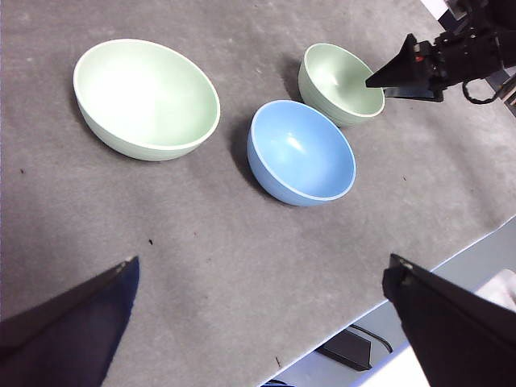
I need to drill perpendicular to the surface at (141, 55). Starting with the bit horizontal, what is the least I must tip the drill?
29 degrees.
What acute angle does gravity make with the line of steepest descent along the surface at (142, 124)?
85 degrees.
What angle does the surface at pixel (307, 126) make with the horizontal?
56 degrees.
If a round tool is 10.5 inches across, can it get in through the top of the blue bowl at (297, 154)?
No.
